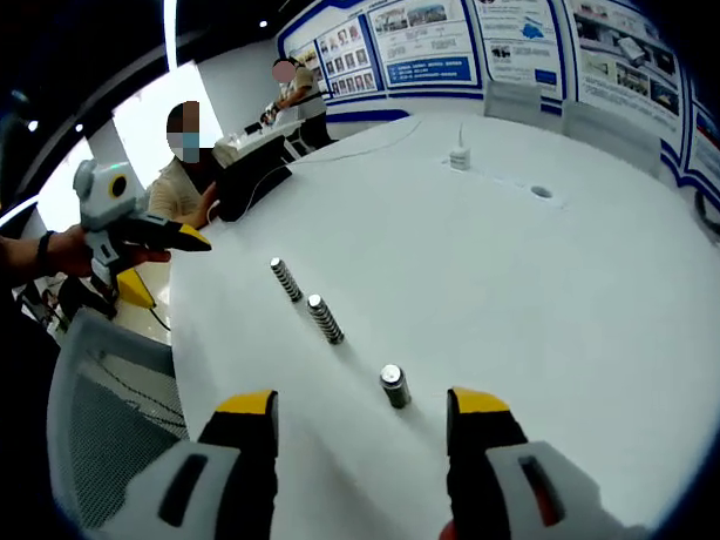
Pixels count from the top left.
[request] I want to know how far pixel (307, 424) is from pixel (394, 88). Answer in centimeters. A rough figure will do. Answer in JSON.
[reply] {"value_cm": 297}
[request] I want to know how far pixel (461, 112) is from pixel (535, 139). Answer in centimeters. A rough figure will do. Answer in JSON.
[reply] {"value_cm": 174}
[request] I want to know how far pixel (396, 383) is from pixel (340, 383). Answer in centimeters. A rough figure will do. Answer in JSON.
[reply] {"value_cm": 8}
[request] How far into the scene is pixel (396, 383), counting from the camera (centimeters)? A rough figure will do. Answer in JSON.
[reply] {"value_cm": 13}
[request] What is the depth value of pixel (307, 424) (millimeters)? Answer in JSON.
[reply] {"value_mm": 171}
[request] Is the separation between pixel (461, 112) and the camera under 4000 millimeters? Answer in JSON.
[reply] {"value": true}
